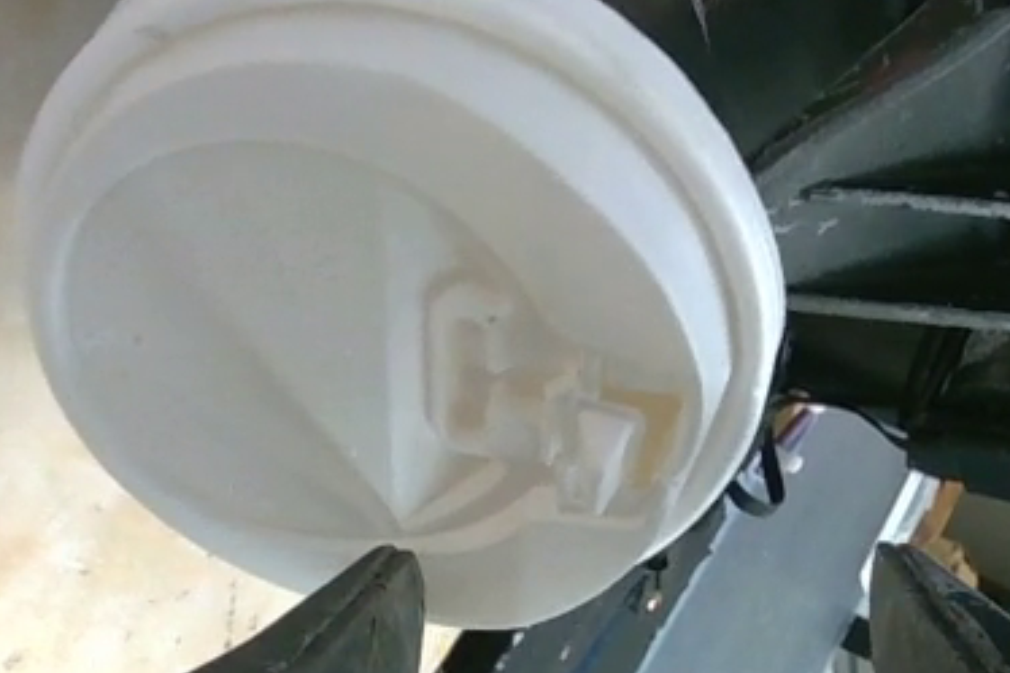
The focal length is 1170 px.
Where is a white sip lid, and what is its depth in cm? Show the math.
Pixel: (406, 266)
Endpoints: (77, 57), (722, 487)
Size in pixels = sqrt((722 - 77)^2 + (487 - 57)^2) = 775 px
Physical size ≈ 8.7 cm
Depth = focal length * physical size / size in pixels = 1170 * 8.7 / 775 = 13.1 cm
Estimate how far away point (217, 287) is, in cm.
13.2
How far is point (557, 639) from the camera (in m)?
0.416
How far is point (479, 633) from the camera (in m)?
0.374
